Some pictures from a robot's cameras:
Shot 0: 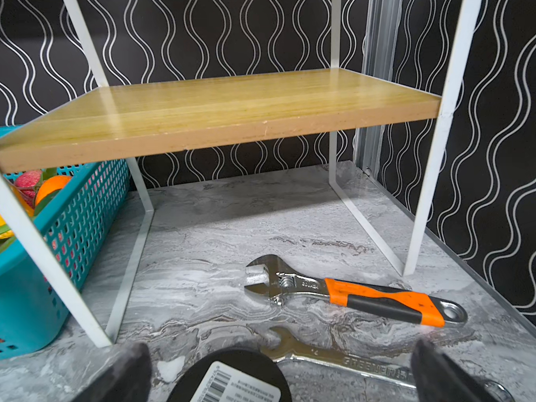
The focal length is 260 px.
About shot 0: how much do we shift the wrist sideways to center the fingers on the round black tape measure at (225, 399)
Left 36 mm.
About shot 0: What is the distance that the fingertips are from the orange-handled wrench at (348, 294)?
161 mm.
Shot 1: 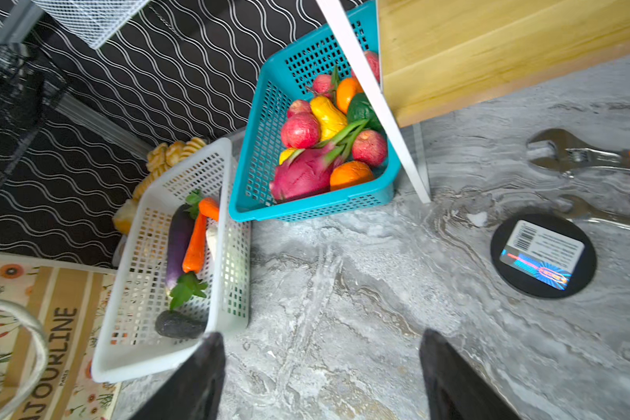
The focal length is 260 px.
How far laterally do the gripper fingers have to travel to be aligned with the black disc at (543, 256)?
Right 218 mm.
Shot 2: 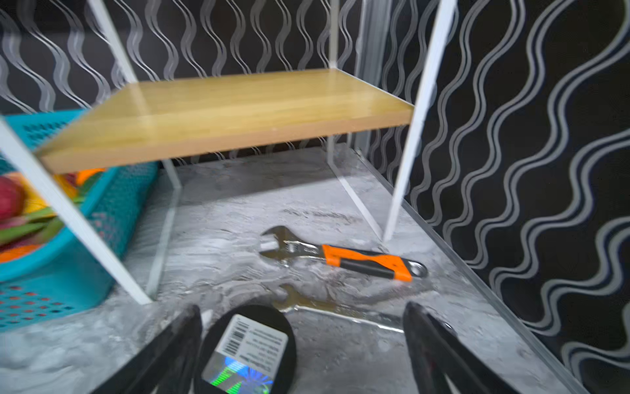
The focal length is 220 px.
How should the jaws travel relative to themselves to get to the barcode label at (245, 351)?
Left 47 mm / down 104 mm / forward 45 mm.
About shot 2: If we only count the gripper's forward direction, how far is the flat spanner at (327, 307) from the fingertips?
90 mm.
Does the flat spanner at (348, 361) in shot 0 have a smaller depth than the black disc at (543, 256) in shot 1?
Yes.
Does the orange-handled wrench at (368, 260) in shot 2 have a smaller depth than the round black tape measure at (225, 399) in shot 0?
No.
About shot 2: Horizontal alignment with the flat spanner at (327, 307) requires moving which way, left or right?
Right.
